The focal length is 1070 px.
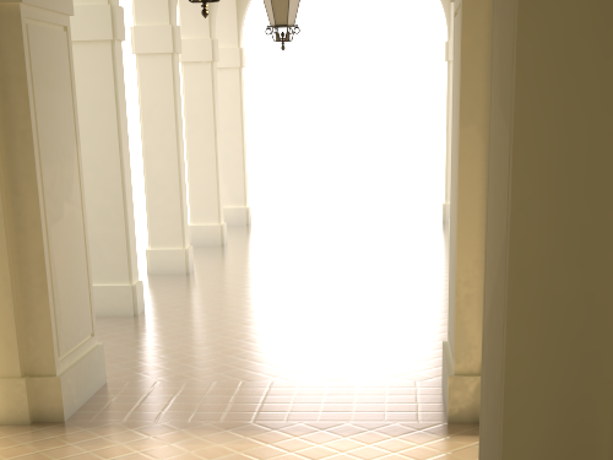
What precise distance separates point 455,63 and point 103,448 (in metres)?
4.59

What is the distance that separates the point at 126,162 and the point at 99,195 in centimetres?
58

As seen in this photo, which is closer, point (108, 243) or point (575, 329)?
point (575, 329)

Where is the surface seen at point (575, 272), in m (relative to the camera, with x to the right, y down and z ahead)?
(1.18, 0.19, 4.78)

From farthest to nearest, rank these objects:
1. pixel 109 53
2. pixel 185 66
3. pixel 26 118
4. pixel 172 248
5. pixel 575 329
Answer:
pixel 185 66 → pixel 172 248 → pixel 109 53 → pixel 26 118 → pixel 575 329

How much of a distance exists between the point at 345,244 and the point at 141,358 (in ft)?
34.0

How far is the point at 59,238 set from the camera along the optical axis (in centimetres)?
1007

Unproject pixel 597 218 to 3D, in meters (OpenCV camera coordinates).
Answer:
(1.25, -0.04, 4.75)

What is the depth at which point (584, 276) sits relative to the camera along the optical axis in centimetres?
478

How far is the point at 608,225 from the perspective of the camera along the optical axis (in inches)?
187

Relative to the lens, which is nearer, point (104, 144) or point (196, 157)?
point (104, 144)

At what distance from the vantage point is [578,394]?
4839 millimetres

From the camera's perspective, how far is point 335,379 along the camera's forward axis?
11086 mm

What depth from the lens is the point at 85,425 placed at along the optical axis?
31.6 feet

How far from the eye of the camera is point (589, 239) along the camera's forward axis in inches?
188

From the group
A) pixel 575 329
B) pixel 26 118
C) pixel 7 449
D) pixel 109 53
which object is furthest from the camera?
pixel 109 53

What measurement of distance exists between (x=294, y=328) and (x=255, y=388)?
10.1ft

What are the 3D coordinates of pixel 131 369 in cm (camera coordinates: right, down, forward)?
(-192, 151, 1174)

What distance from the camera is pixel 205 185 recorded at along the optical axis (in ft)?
73.7

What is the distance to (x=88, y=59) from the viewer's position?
48.1ft

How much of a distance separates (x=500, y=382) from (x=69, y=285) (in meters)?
6.14

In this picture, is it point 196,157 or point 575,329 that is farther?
point 196,157

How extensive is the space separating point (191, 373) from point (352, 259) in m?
8.83
